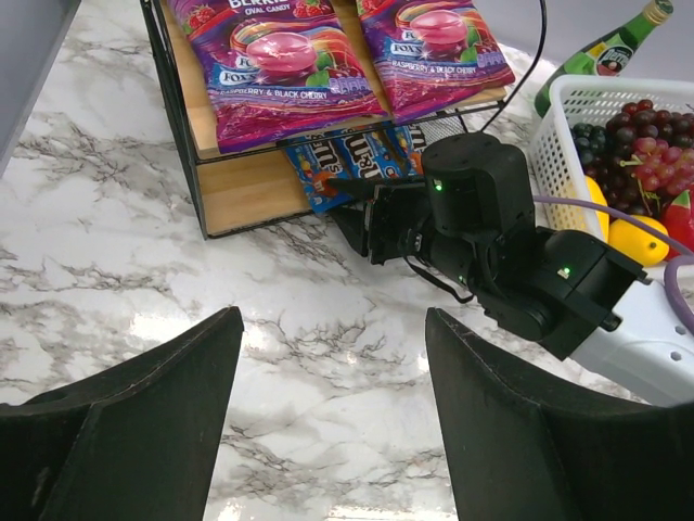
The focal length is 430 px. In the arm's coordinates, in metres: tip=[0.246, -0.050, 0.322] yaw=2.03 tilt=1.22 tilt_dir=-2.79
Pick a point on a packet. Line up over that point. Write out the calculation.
Packet: pixel (285, 76)
Where the gripper would land: (264, 378)
Offset right in the image ≈ -0.012 m, after correcting for the viewing angle (in raw pixels, the point is right of the landing spot)
Offset up in the image ≈ 0.200 m
Image right, in the arm's axes = (cos(yaw), sin(yaw)) = (cos(2.03), sin(2.03)) = (-0.443, 0.896)
Image up, in the arm's axes = (-sin(yaw), cos(yaw)) = (-0.896, -0.443)
Move = offset right * image right + offset up * image up = -0.012 * (-0.443, 0.896) + 0.200 * (-0.896, -0.443) = (-0.174, -0.099) m
Goal = tip + move = (0.246, -0.050) + (-0.174, -0.099) = (0.072, -0.149) m
Distance to move = sqrt((-0.174)^2 + (-0.099)^2) = 0.200 m
Already lined up (within 0.02 m)? 0.200 >= 0.02, so no
